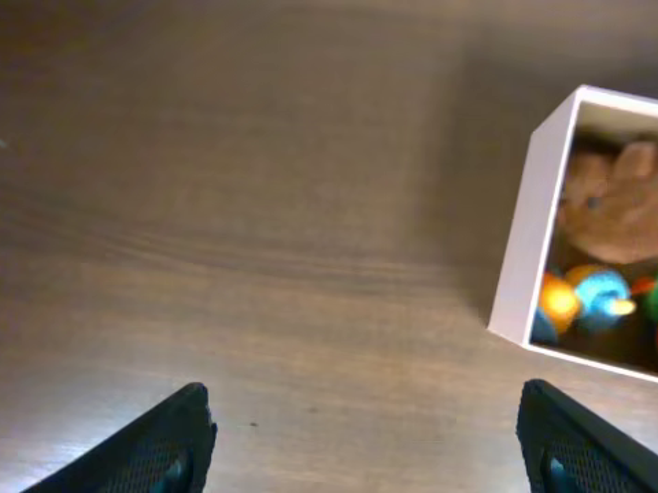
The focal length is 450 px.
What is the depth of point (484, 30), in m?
0.422
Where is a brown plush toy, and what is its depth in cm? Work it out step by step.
Pixel: (632, 193)
Endpoints: (621, 263), (645, 141)
Size in the image = √((645 − 621)² + (263 − 141)²) = 124 px
Physical size ≈ 9.4 cm
Depth = focal length × physical size / size in the image = 450 × 9.4 / 124 = 34.1 cm
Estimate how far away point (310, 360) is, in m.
0.401
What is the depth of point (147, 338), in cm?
40.9
